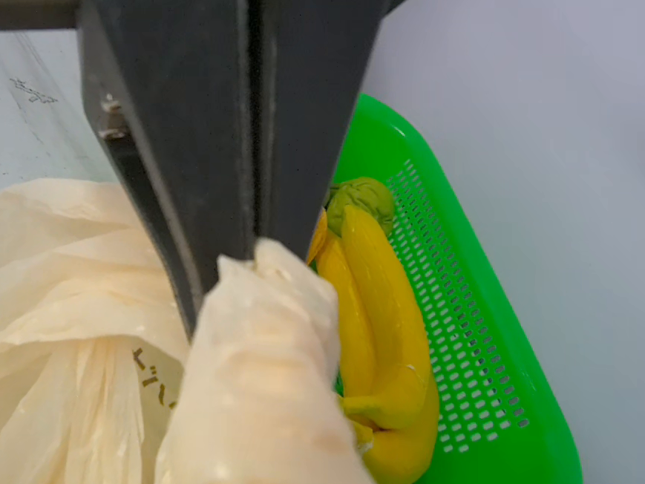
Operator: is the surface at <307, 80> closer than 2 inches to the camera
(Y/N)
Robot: N
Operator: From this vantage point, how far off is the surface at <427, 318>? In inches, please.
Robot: 17.8 inches
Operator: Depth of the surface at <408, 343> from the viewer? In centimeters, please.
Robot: 37.5 centimeters
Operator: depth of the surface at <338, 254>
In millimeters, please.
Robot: 438 millimeters
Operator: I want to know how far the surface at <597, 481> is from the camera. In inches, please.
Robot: 17.6 inches
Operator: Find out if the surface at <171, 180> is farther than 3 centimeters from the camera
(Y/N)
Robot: Y
